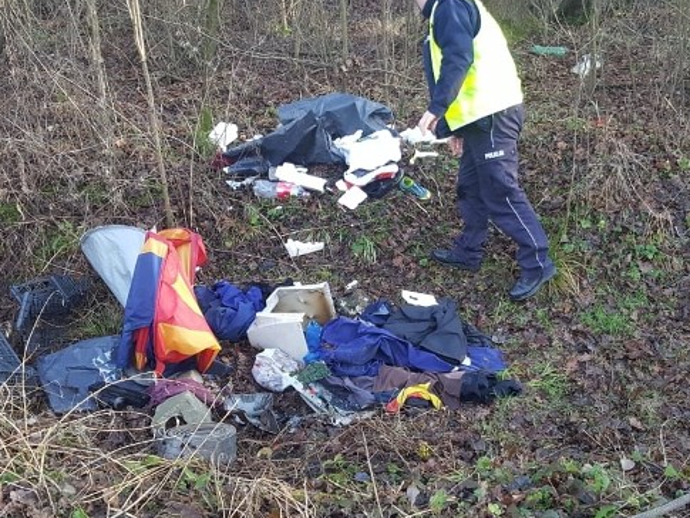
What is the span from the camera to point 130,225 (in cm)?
624

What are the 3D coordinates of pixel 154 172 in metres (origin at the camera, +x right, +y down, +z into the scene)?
(-1.44, -0.65, 6.61)

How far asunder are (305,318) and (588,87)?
417 cm

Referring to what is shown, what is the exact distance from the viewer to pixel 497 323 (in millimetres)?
5516

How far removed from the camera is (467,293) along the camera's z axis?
5.81 metres

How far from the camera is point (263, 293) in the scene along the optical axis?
18.7 feet

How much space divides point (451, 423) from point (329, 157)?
3.07 meters

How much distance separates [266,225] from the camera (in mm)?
6409

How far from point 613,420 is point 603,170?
2393mm

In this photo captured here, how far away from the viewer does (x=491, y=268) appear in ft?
19.6

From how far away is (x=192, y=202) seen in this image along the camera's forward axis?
21.1ft

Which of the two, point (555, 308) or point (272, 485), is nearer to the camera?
point (272, 485)

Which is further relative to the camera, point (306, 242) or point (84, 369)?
point (306, 242)

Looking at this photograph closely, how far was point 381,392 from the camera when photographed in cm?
474

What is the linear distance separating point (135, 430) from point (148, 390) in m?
0.50

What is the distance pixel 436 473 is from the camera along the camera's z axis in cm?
387

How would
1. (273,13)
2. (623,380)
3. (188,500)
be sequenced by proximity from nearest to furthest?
(188,500)
(623,380)
(273,13)

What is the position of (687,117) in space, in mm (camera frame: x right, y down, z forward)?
(3073, -1271, 7407)

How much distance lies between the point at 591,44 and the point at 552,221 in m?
2.62

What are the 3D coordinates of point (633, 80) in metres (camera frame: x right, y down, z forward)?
(2.86, -1.77, 8.24)

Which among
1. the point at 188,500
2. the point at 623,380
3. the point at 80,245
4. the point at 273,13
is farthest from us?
the point at 273,13

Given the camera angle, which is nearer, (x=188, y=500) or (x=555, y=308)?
(x=188, y=500)

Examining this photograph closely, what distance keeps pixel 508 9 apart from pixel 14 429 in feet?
25.8
